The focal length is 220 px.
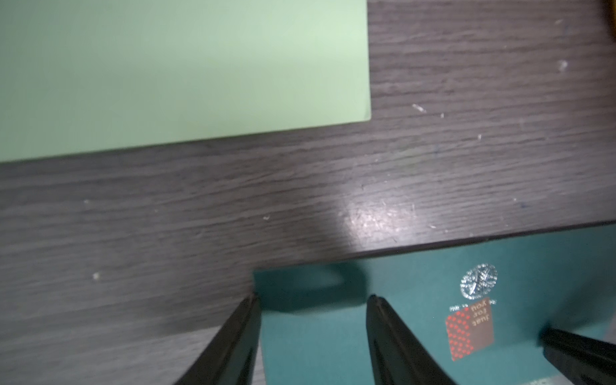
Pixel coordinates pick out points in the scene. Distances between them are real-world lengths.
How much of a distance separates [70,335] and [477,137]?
0.172 meters

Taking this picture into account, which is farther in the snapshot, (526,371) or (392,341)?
(526,371)

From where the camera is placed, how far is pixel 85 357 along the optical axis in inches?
3.52

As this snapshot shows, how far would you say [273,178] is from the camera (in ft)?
0.262

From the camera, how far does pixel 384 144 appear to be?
0.083 m

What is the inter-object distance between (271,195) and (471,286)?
10.9cm

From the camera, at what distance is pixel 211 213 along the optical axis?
0.080 metres

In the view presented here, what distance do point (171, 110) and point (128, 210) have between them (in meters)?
0.036

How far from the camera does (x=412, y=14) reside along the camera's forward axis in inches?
2.77

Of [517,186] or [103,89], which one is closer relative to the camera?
[103,89]

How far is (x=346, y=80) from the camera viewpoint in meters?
0.072

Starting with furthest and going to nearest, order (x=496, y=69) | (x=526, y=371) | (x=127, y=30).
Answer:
1. (x=526, y=371)
2. (x=496, y=69)
3. (x=127, y=30)

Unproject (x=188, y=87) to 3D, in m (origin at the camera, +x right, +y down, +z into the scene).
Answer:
(-0.036, -0.030, 0.066)

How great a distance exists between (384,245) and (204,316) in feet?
0.261

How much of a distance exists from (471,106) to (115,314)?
15.4 centimetres

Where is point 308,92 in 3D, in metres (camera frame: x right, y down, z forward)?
(0.000, -0.030, 0.071)

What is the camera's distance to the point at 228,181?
0.077 meters

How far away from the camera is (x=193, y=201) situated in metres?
0.078

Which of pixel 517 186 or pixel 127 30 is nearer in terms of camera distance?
pixel 127 30

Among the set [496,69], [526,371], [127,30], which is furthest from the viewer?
[526,371]

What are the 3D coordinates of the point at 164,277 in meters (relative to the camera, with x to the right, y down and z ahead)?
(-0.054, 0.030, 0.084)

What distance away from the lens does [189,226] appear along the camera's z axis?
0.080m

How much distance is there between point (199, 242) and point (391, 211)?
2.97 inches
